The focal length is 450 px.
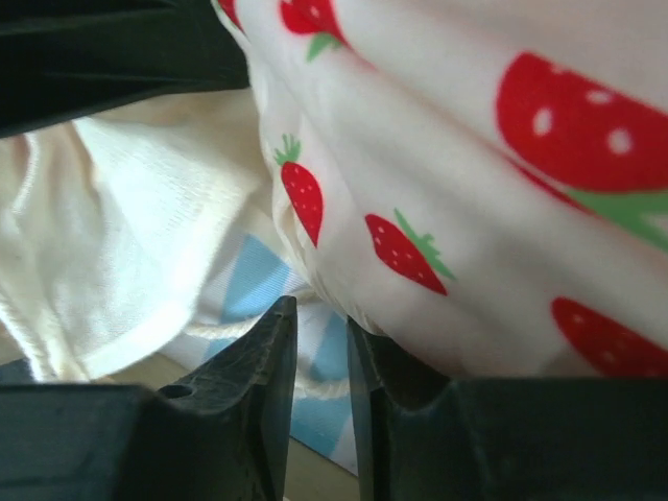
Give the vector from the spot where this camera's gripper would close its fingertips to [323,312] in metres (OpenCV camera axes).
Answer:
(0.001, 0.002, 0.007)

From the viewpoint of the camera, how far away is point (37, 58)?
92 mm

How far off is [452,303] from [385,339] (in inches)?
1.17

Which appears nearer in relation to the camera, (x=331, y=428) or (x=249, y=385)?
(x=249, y=385)

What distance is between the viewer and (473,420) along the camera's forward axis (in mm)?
35

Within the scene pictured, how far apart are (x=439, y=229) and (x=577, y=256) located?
0.069ft

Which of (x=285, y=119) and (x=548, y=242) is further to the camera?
(x=285, y=119)

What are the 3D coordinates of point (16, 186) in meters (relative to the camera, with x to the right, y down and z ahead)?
(-0.090, -0.018, 0.126)

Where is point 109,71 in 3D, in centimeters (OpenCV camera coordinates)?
(-5.2, -4.1, 10.3)

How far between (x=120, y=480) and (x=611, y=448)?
1.42 inches

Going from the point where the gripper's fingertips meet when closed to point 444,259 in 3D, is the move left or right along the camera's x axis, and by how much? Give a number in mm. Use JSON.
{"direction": "right", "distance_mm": 22}

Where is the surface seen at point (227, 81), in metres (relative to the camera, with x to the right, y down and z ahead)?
(-0.029, -0.046, 0.122)

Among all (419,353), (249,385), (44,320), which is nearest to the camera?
(249,385)

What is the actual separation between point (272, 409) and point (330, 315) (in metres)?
0.065

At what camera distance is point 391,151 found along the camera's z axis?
0.068 m

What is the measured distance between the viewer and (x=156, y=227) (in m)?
0.114

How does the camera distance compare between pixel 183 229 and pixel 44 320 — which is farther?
pixel 44 320

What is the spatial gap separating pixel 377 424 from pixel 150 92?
0.092 m

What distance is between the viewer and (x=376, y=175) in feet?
0.246

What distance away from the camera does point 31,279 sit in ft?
0.440

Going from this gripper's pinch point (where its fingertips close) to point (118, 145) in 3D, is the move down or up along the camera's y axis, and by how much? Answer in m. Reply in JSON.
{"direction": "up", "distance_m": 0.046}

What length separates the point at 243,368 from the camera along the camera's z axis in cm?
8.8

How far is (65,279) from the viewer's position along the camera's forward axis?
0.143 meters

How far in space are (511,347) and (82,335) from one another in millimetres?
135

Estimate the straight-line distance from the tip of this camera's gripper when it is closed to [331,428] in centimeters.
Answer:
4.3

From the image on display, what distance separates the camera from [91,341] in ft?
0.486

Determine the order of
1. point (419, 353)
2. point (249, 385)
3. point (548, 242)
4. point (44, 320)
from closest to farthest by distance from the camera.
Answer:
point (548, 242) < point (249, 385) < point (419, 353) < point (44, 320)
